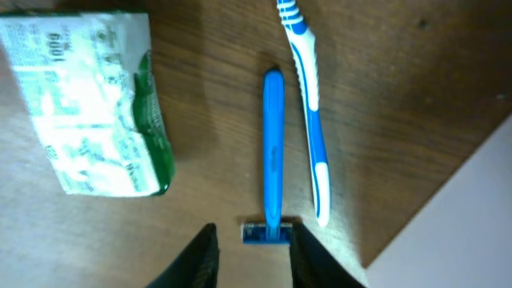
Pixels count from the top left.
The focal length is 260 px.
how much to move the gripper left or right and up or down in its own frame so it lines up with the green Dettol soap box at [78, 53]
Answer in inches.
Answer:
In gripper coordinates, pointing the fingers straight at the green Dettol soap box at [78, 53] calls for a shift of 2.7in left and 2.4in up.
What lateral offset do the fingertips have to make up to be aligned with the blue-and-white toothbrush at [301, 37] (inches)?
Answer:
Just about 0.8in right.
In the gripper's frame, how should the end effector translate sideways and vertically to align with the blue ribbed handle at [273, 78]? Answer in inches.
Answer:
The alignment correction needed for the blue ribbed handle at [273, 78] in the gripper's own frame is 0.3in right and 1.8in up.
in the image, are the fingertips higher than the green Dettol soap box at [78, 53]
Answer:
No.
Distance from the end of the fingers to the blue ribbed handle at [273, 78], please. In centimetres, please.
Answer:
The fingertips are 7.1cm from the blue ribbed handle at [273, 78].
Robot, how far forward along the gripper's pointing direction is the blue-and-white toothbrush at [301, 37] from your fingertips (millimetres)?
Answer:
About 52mm, forward only.
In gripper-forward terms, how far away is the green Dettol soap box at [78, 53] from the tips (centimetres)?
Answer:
3.5cm or so.
